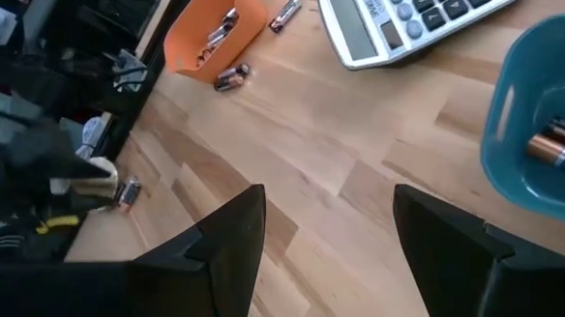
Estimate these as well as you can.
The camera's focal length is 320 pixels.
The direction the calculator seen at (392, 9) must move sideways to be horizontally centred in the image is left.
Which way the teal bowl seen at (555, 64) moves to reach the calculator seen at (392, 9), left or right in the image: left.
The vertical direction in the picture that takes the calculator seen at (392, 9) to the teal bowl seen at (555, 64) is down.
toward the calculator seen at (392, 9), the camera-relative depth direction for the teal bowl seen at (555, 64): farther
